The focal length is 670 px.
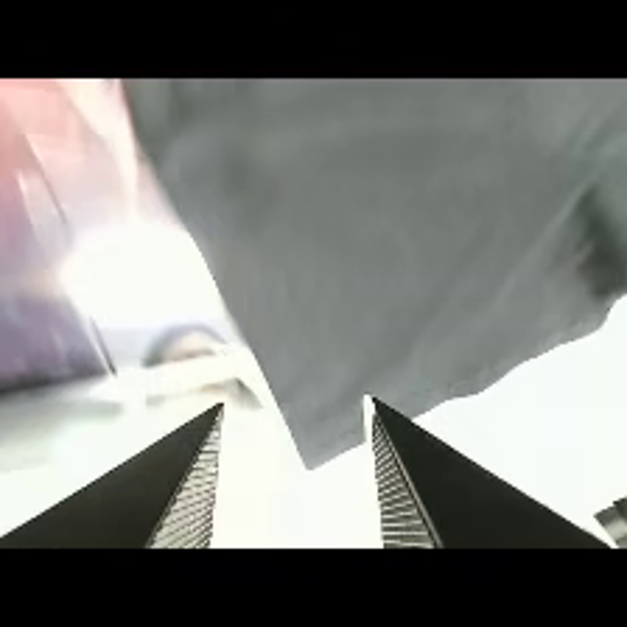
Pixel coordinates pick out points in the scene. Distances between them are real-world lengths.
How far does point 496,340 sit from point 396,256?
120 mm

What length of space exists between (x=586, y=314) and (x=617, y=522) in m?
0.308

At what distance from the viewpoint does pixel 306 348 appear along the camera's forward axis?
33.5cm

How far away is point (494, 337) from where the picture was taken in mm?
395

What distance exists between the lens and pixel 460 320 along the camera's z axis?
1.207 ft

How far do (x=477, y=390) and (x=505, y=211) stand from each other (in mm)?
152

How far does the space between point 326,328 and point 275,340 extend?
2.6 centimetres

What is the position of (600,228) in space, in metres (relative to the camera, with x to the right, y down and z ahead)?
(0.163, -0.051, 0.356)

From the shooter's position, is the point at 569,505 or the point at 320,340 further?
the point at 569,505

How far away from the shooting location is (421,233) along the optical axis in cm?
30.7

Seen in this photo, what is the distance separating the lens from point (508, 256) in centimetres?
34.3

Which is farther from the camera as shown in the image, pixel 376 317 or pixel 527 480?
pixel 527 480

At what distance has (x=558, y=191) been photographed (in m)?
0.322

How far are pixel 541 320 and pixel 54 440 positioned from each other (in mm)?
280

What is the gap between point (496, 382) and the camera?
43.6cm

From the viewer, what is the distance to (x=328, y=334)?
33.4 cm

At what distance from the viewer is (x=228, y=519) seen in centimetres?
43.0

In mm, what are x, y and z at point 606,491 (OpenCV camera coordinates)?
(305, 163, 653)

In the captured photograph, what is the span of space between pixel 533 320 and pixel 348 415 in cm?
12.3

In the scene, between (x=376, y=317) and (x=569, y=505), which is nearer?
(x=376, y=317)

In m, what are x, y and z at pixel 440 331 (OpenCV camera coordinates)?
(0.081, 0.004, 0.369)
